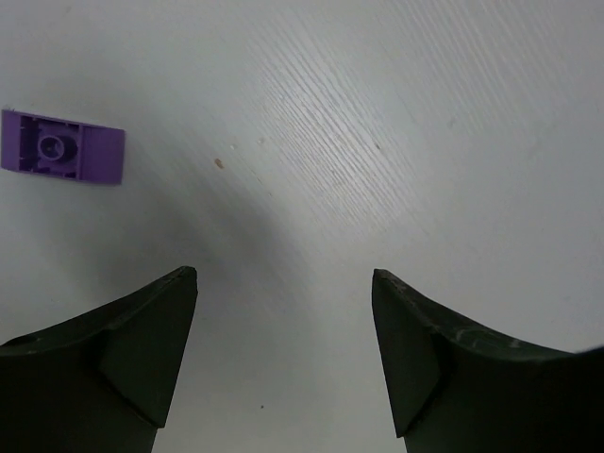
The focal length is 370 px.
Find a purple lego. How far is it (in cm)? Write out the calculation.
Pixel: (41, 145)
Edge pixels: (57, 177), (65, 121)
Span in pixels = √((65 − 57)² + (177 − 121)²) = 57 px
Actual span ≈ 3.1 cm
Distance = focal length × actual span ÷ span in pixels = 370 × 3.1 ÷ 57 = 20.1 cm
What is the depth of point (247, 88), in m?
0.22
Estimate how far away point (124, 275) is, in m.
0.24
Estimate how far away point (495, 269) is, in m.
0.27
